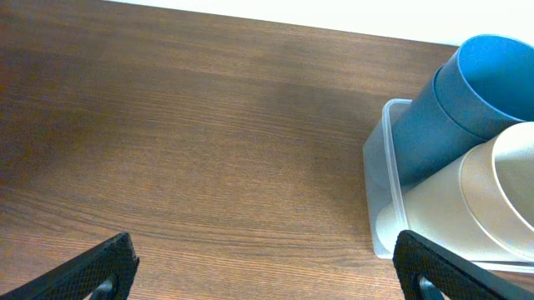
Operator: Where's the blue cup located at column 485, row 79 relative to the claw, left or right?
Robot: right
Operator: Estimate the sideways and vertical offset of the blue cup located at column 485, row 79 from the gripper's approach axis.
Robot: 20.8 cm right / 2.1 cm up
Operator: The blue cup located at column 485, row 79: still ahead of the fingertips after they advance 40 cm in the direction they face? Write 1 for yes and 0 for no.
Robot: 0
